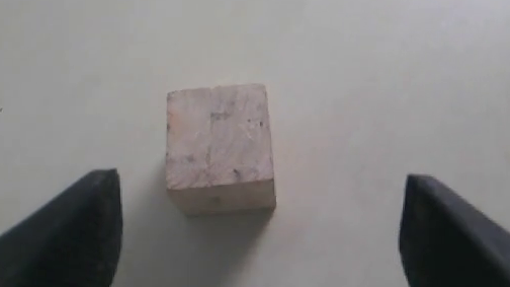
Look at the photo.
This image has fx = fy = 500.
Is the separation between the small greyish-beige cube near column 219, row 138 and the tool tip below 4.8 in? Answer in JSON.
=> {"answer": true}
